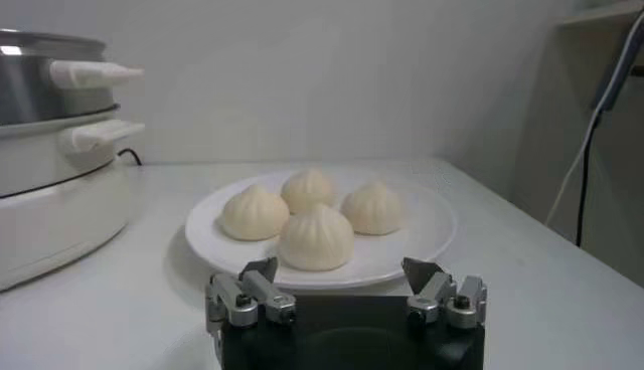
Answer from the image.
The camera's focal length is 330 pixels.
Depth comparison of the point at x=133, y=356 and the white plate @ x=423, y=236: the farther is the white plate @ x=423, y=236.
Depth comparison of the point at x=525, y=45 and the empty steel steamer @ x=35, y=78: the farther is the point at x=525, y=45.
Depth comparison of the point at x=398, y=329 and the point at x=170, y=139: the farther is the point at x=170, y=139.
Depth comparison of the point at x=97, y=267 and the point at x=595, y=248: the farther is the point at x=595, y=248.
